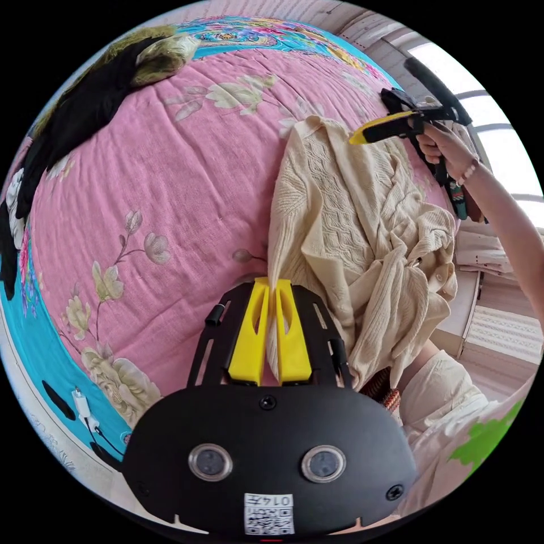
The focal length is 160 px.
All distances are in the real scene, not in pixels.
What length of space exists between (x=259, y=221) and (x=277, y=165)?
0.263 feet

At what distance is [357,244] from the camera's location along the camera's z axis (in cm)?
21.4

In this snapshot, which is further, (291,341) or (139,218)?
(139,218)

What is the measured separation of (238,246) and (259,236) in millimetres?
26

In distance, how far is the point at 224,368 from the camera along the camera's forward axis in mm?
62

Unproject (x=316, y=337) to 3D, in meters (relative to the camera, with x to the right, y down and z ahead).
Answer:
(0.022, 0.031, 0.076)

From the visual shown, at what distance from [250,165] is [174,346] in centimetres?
23.5

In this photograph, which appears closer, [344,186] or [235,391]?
[235,391]

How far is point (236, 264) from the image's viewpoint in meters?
0.172

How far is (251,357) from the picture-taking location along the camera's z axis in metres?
0.067

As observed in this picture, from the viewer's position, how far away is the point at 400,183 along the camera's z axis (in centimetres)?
25.1

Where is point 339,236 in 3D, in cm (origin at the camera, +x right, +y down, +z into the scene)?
(9.0, -5.6, 20.2)

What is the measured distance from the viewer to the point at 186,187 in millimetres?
145

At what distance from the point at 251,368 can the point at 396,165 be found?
472 mm

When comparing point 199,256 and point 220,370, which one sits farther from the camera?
point 199,256

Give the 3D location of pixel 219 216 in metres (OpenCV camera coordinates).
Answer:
(-0.060, -0.066, 0.161)

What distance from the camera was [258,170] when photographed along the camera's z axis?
0.543ft

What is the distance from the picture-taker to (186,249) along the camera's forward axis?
0.155 m

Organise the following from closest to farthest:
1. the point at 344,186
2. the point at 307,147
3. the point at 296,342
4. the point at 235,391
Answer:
the point at 235,391
the point at 296,342
the point at 307,147
the point at 344,186

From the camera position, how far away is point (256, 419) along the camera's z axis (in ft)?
0.132

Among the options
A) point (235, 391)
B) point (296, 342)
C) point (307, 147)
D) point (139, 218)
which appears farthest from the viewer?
point (307, 147)

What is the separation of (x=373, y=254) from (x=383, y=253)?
0.017 m
